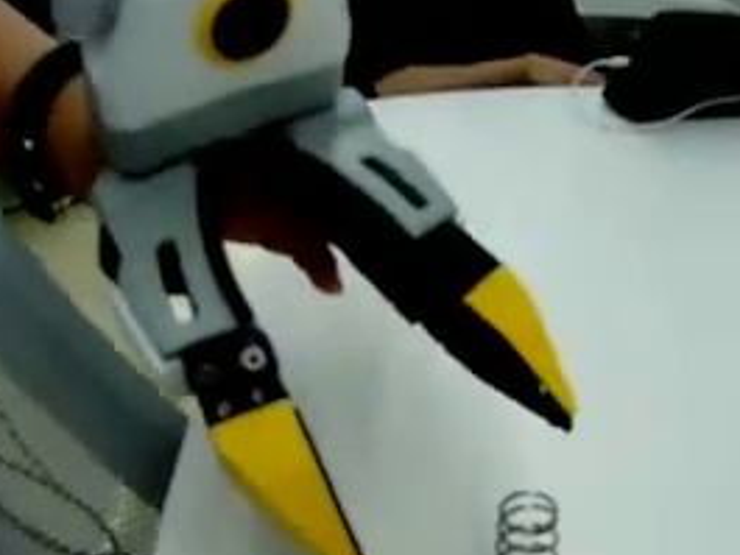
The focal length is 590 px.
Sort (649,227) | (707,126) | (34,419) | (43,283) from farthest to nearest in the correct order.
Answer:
(34,419) → (707,126) → (649,227) → (43,283)

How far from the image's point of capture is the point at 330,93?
18.7 cm

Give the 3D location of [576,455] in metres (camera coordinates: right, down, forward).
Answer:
(0.078, 0.068, 0.206)

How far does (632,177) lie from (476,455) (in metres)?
0.29

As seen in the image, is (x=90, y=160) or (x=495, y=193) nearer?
(x=90, y=160)

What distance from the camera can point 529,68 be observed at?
37.15 inches

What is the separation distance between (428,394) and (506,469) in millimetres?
54

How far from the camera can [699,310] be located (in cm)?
26.5

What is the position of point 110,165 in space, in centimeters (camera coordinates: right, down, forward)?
(-7.9, -3.5, 16.3)

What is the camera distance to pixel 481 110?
1.901ft

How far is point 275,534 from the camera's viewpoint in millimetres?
202

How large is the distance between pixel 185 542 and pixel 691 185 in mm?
401

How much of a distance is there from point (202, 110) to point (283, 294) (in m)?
0.19

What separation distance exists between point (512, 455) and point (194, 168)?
0.504ft

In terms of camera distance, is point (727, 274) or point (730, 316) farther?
point (727, 274)

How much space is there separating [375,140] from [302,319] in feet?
0.47

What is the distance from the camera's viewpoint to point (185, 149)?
0.17 metres

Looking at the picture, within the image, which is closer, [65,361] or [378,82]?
[65,361]

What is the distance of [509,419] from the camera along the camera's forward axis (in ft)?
0.75

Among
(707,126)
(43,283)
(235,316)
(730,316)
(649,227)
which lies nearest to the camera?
(235,316)

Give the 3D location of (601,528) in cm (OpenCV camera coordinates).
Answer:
(7.7, 8.6, 17.7)

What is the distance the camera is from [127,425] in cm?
23.9

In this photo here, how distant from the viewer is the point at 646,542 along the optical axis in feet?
0.55
